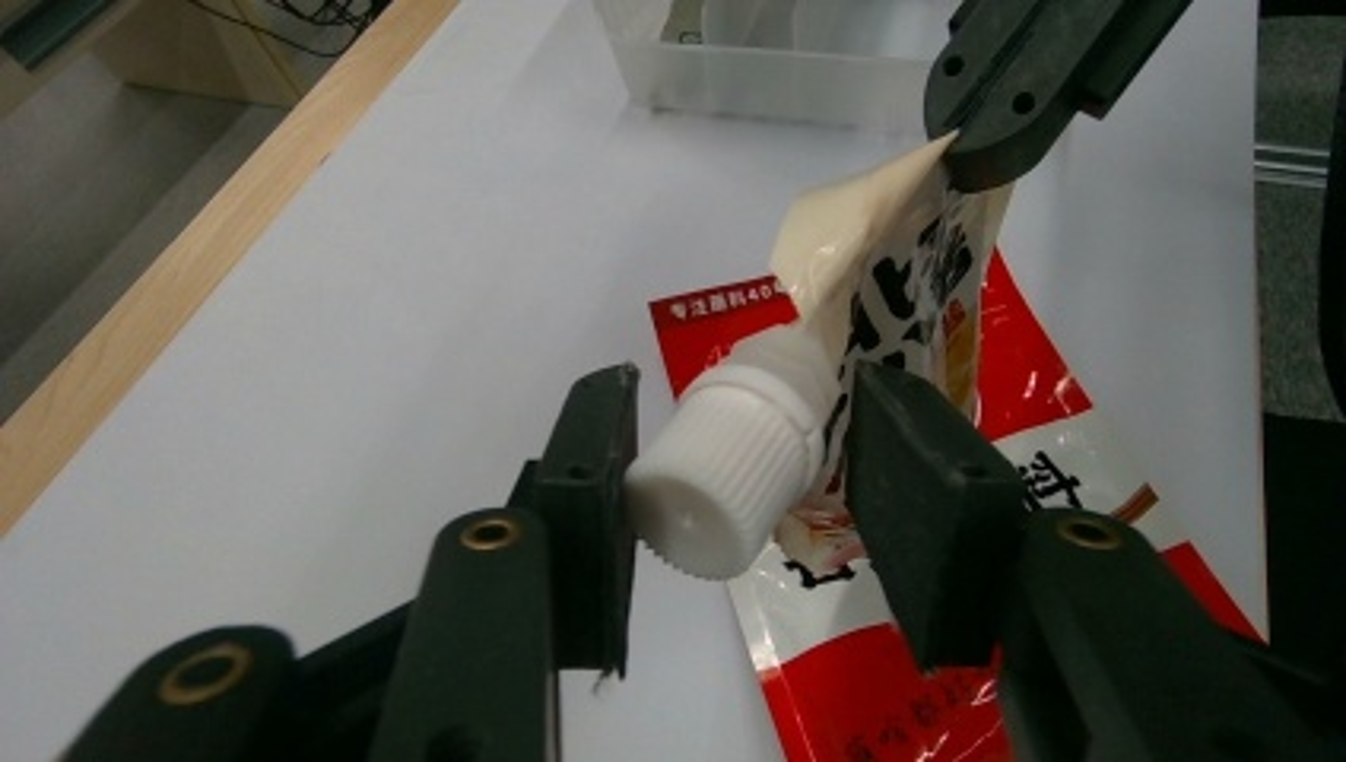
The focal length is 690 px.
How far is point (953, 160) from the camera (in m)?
0.110
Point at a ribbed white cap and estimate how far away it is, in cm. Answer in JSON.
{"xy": [722, 474], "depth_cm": 8.4}
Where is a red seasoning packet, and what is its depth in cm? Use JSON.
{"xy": [858, 706], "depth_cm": 21.2}
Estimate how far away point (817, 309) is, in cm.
9.3
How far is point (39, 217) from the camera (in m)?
1.448
